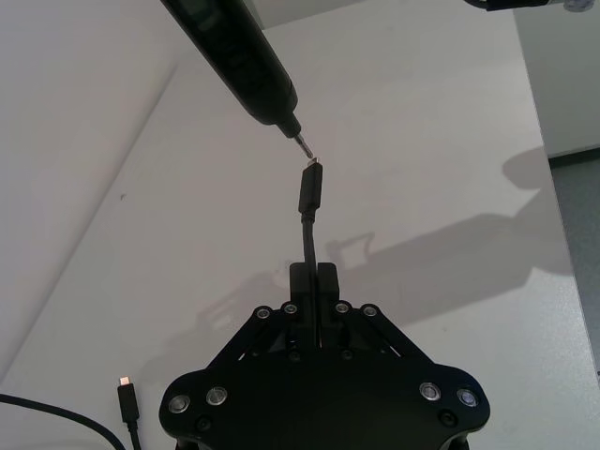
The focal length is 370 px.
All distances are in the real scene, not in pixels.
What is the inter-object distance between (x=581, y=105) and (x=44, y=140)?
128.9 centimetres

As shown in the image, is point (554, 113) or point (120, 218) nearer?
point (120, 218)

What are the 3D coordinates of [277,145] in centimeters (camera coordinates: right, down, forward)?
(-2.6, -10.0, 45.8)

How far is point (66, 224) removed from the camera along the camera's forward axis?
1.581ft

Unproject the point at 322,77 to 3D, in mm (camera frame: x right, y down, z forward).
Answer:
(36, -224, 553)

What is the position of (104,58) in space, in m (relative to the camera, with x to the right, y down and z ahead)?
(-0.299, -0.258, 0.562)

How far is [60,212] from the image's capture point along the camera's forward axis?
18.83 inches

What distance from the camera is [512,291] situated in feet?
0.89

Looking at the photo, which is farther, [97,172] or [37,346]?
[97,172]

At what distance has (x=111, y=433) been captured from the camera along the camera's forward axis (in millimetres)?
273

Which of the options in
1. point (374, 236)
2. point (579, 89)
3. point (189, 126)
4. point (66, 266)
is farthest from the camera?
point (579, 89)

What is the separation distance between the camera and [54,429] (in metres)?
0.29

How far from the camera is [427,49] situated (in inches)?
21.49

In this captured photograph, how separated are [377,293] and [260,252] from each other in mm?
118

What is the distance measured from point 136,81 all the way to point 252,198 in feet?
1.27

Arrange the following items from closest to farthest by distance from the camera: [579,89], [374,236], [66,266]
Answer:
[374,236] → [66,266] → [579,89]

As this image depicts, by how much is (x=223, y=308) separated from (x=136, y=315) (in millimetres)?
86

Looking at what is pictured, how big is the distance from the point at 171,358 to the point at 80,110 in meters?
0.40

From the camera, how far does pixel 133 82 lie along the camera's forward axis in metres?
0.62

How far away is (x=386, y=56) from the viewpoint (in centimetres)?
55.7

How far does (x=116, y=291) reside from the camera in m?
0.36

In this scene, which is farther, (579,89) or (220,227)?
(579,89)
